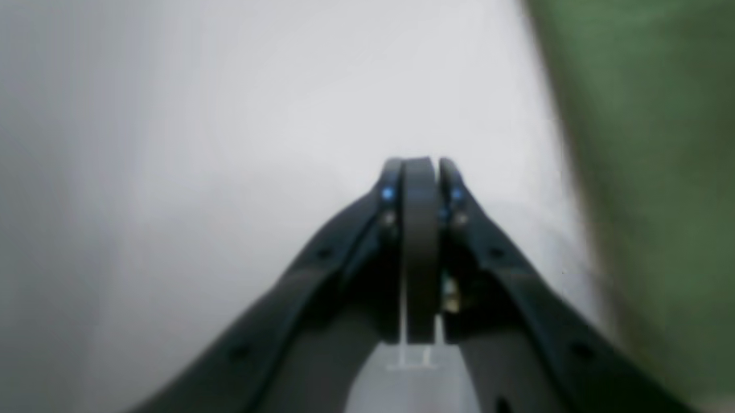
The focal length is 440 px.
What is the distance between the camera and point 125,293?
177 millimetres

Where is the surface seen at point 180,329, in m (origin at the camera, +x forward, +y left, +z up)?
(0.168, 0.067, -0.045)

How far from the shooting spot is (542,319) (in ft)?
0.216

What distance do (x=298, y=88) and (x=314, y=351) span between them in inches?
4.31

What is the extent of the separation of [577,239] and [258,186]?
0.360 feet

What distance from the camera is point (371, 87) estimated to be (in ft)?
0.496

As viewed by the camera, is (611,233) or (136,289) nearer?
(611,233)

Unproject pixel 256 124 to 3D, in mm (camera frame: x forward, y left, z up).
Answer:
(165, 40, 30)

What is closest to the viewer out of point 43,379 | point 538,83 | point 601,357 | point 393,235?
point 601,357

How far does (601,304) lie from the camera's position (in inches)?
4.85

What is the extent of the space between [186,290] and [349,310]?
4.10 inches

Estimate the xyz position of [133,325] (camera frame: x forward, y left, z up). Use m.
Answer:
(0.174, 0.087, -0.045)

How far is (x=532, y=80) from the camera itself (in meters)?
0.134

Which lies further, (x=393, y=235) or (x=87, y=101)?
(x=87, y=101)

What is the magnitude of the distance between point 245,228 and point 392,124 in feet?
0.211

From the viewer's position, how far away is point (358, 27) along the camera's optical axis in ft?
0.506

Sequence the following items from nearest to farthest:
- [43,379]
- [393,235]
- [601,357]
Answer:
[601,357] < [393,235] < [43,379]

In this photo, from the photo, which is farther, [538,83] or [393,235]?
[538,83]

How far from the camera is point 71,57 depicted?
0.197m

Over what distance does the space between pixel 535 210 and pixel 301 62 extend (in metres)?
0.097

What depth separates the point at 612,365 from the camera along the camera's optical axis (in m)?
0.058

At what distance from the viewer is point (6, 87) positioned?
0.681 feet

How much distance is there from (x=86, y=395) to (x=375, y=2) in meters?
0.183
